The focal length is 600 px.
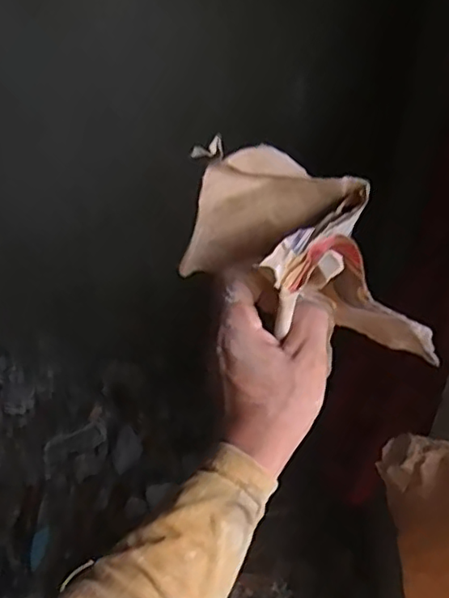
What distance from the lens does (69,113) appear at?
68.43 inches

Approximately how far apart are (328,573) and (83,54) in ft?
4.681

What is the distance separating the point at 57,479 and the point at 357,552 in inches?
31.28

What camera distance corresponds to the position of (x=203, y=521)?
32.5cm

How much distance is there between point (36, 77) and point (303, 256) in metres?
1.544

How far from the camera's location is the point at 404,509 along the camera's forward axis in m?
0.548

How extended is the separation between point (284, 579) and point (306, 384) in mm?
1118

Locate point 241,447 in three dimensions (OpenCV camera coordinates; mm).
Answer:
(10, 85, 340)

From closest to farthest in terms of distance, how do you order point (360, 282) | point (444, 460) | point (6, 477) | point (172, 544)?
point (172, 544) < point (360, 282) < point (444, 460) < point (6, 477)

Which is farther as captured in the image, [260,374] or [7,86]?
[7,86]

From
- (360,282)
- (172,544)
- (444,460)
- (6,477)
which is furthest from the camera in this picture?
(6,477)

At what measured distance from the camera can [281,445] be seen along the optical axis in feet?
1.123

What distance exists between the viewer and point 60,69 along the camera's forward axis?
1.648 meters

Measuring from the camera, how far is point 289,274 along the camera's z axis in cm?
32.8

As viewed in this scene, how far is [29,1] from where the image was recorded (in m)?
1.462

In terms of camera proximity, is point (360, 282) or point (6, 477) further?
point (6, 477)

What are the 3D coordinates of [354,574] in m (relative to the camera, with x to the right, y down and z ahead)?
(0.282, 0.595, 1.279)

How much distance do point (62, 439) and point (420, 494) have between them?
121.2cm

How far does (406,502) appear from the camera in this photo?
54.7 cm

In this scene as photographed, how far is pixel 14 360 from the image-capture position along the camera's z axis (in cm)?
185.3

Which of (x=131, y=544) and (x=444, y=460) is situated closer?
(x=131, y=544)

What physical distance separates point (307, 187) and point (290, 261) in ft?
0.209

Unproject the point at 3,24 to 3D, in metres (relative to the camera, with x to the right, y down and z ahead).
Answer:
(-0.544, -0.674, 1.491)
